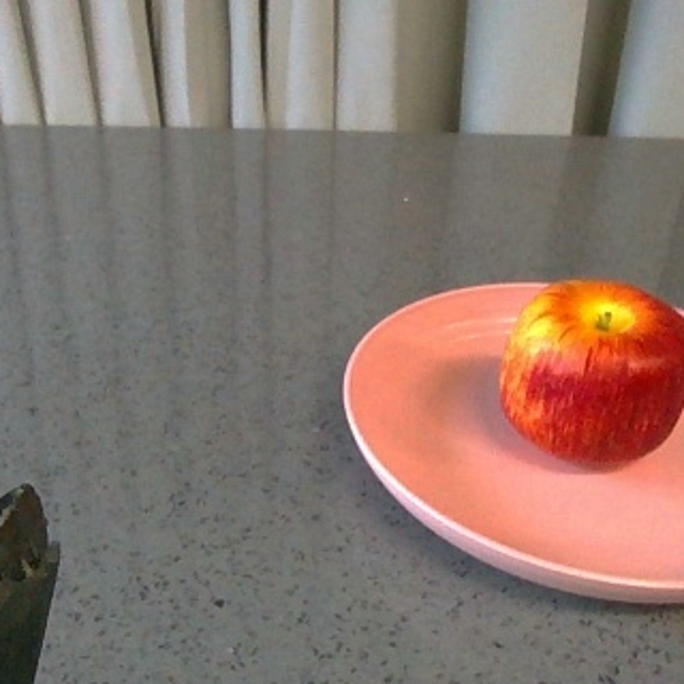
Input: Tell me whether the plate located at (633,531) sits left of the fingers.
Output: No
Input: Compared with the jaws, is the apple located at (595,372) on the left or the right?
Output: Right
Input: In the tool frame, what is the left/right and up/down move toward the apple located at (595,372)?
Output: 3.6 inches right, then 3.9 inches down
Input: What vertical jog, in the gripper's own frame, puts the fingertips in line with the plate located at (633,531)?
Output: 6.0 inches down
